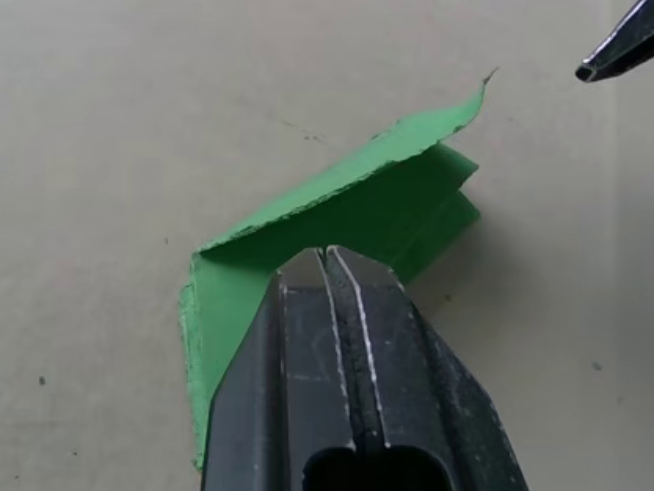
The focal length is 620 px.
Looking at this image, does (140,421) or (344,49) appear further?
(344,49)

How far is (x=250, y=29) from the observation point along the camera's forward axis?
23.3 cm

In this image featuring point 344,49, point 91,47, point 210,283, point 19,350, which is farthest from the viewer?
point 344,49

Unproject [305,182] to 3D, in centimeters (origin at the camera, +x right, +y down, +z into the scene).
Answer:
(-0.7, -2.0, 19.9)

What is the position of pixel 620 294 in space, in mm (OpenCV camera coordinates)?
(104, 17, 229)

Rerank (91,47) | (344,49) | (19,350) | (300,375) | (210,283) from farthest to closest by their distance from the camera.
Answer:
(344,49), (91,47), (210,283), (19,350), (300,375)

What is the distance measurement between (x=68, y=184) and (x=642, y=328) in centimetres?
19.4

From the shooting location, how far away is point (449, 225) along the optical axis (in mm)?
216

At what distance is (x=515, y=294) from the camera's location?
0.694 feet

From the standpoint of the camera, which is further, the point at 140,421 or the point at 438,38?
the point at 438,38

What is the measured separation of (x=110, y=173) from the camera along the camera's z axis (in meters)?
0.171

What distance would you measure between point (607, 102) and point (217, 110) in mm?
204

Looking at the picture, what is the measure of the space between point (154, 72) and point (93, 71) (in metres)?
0.020

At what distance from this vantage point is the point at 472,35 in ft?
0.964

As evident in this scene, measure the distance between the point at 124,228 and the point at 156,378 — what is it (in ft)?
0.145

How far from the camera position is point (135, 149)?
18.0cm

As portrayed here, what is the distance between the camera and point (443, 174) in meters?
0.218

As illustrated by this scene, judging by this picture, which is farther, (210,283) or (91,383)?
(210,283)

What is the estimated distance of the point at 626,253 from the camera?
24.4cm

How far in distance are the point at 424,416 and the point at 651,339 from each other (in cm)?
18.8

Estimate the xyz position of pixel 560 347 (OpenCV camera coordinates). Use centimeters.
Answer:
(7.4, 3.3, 20.4)

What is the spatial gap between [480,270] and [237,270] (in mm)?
89

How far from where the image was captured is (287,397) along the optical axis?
0.062 meters
